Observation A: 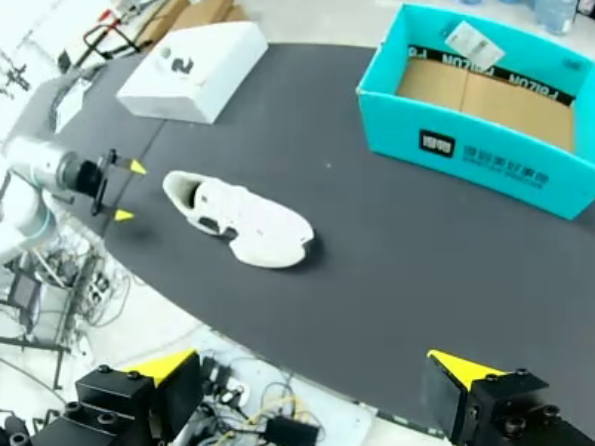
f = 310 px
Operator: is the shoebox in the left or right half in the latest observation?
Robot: left
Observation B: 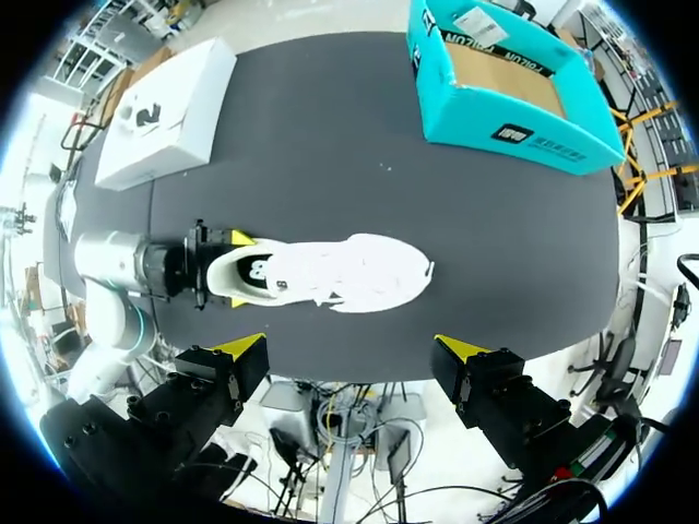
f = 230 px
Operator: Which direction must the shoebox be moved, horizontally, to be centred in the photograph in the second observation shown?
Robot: left
